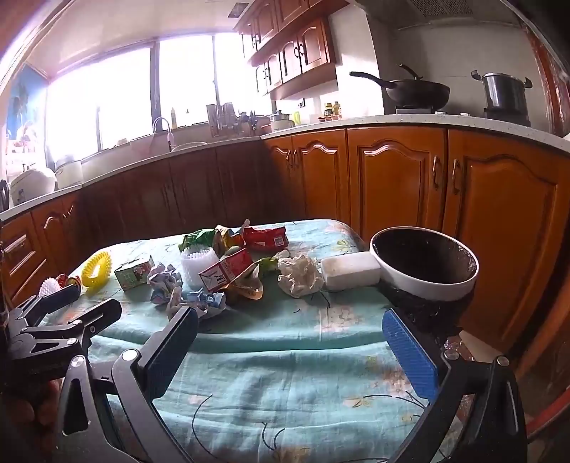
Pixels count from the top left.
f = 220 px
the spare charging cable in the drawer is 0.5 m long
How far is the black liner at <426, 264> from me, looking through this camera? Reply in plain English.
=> The depth at the black liner at <426, 264> is 385 mm.
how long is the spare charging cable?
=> 0.5 m
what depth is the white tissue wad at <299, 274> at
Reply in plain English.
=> Relative to the camera, the white tissue wad at <299, 274> sits at a depth of 294 mm.
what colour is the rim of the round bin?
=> white
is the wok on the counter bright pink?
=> no, the wok is black
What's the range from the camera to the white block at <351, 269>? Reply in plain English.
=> From the lens, the white block at <351, 269> is about 282 mm away.
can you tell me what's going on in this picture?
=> a black gripper is reaching toward a cloth-covered table with crumpled wads, small packets and a round bin on it, in a kitchen with brown wooden cabinets.
